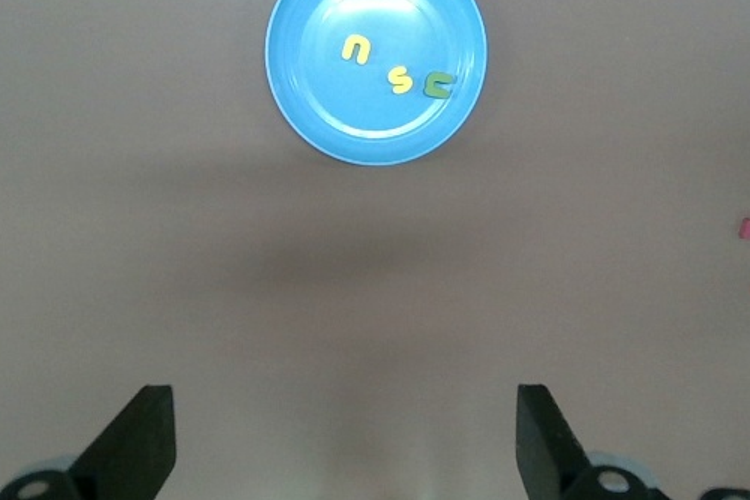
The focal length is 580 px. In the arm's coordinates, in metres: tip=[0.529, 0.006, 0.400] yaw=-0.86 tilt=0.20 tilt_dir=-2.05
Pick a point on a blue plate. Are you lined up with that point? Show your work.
Blue plate: at (374, 35)
Going straight down, the gripper lands at: (340, 130)
Error right in the image ≈ 0.035 m
Error up in the image ≈ 0.085 m
Image right, in the arm's axes = (cos(yaw), sin(yaw)) = (cos(-0.86), sin(-0.86)) = (0.652, -0.758)
Image up, in the arm's axes = (-sin(yaw), cos(yaw)) = (0.758, 0.652)
Move = error right × image right + error up × image up = 0.035 × (0.652, -0.758) + 0.085 × (0.758, 0.652) = (0.087, 0.029) m
Goal = tip + move = (0.529, 0.006) + (0.087, 0.029) = (0.616, 0.035) m
Length of the move = √(0.087² + 0.029²) = 0.092 m
Lined up (within 0.02 m)? 0.092 ≥ 0.02, so no
